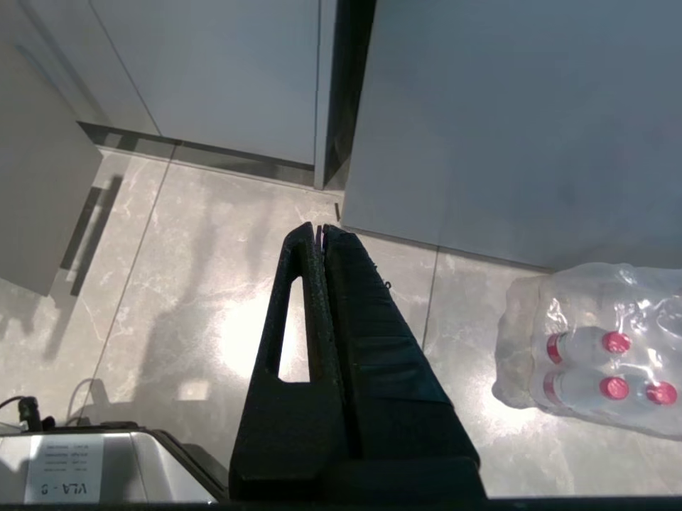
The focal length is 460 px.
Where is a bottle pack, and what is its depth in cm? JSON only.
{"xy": [622, 355], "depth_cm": 67.2}
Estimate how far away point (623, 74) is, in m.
0.422
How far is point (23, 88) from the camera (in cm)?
67.7
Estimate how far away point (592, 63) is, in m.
0.421
